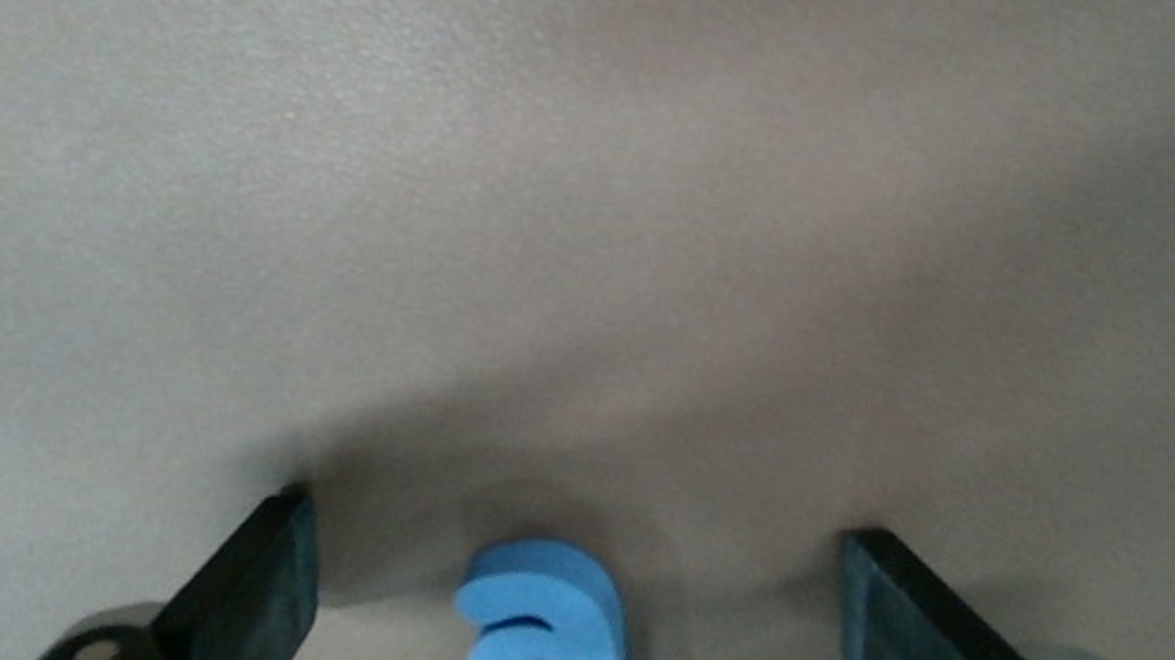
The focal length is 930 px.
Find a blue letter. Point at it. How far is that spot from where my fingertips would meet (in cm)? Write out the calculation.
Where the fingertips would meet: at (589, 549), depth: about 16.4 cm
Blue letter: at (550, 651), depth: about 13.7 cm
Forward = object depth - fingertip depth = 13.7 - 16.4 = -2.7 cm
Right of the fingertips: about -0.4 cm
Down from the fingertips: about 0.5 cm
Total distance = sqrt(forward^2 + right^2 + down^2) = sqrt((-2.7)^2 + (-0.4)^2 + 0.5^2) = 2.8 cm
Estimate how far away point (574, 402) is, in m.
0.134
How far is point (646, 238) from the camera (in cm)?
12.7
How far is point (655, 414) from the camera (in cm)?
13.3
